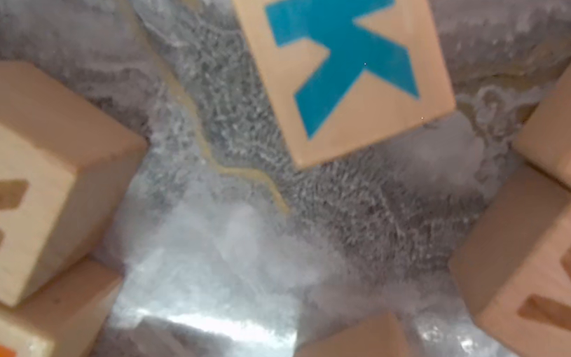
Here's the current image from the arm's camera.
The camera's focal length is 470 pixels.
Tell me if pixel x=172, y=355 is farther away than pixel x=427, y=33. Format: JSON
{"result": true}
need distance pixel x=556, y=71 to pixel x=427, y=33
Report lengths in metres. Format: JSON
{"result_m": 0.045}
What depth would a depth sensor at the camera report for pixel x=331, y=302 (metres)? Format: JSON
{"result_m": 0.119}
